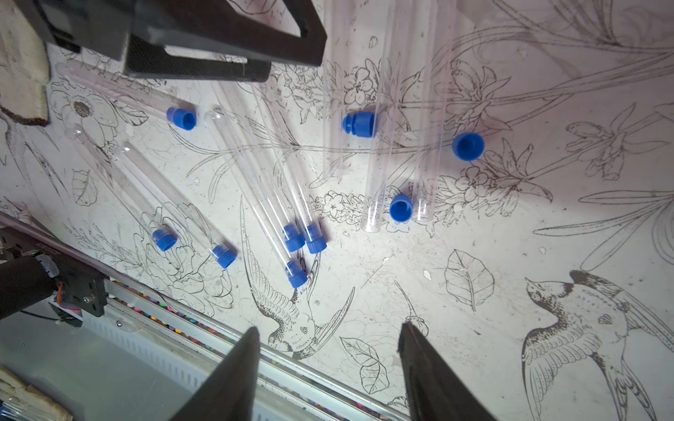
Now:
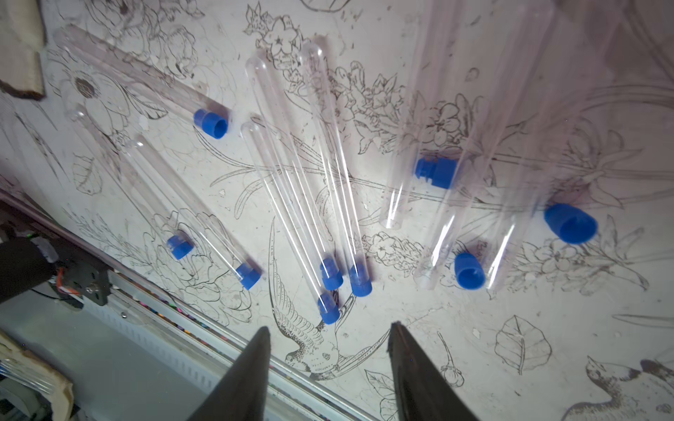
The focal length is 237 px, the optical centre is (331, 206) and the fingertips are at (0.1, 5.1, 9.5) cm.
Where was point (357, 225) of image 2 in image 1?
[309, 188]
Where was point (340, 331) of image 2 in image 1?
[312, 299]
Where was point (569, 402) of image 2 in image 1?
[524, 332]
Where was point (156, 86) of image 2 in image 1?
[138, 95]
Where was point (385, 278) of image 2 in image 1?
[341, 235]
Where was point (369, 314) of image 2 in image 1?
[333, 275]
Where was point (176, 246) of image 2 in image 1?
[160, 237]
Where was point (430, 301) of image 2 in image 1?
[382, 250]
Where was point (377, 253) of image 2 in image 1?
[330, 212]
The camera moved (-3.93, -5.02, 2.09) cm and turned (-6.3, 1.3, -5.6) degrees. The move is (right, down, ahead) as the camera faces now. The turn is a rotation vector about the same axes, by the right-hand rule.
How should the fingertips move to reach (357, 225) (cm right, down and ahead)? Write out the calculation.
Same point in image 1: (309, 188)
Lens distortion: small
With the camera's turn undone = (309, 188) rotated by (6.3, -1.3, 5.6) degrees = (306, 159)
Shift in y = 159 - 225 = -66 px
Pixels from centre = 159 - 206 = -47 px
Depth = (focal length × move down - pixels from centre × move ahead) / shift = (237 × (-5.02) - (-47) × 2.09) / (-66) = (-1189.74 - (-98.23)) / (-66) = -1091.51 / (-66) = 16.5 cm
Right of the camera = (x - centre x) × depth / focal length = (357 - 331) × 16.5 / 237 = 1.8 cm
Down from the camera = (y - centre y) × depth / focal length = (225 - 206) × 16.5 / 237 = 1.3 cm
Offset = (right, down, depth) - fingertips = (1.8, 1.3, 16.5) - (0.1, 5.1, 9.5) = (1.7, -3.8, 7.0) cm
Would closing now pinch that exact spot? no
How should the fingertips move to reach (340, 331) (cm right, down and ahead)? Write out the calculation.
Same point in image 1: (312, 299)
Lens distortion: small
With the camera's turn undone = (312, 299) rotated by (6.3, -1.3, 5.6) degrees = (300, 268)
Shift in y = 268 - 331 = -63 px
Pixels from centre = 268 - 206 = 62 px
Depth = (focal length × move down - pixels from centre × move ahead) / shift = (237 × (-5.02) - 62 × 2.09) / (-63) = (-1189.74 - 129.58) / (-63) = -1319.32 / (-63) = 20.9 cm
Right of the camera ≈ 0.8 cm
Down from the camera ≈ 10.4 cm
Offset = (right, down, depth) - fingertips = (0.8, 10.4, 20.9) - (0.1, 5.1, 9.5) = (0.7, 5.3, 11.4) cm
Would closing now pinch that exact spot? no
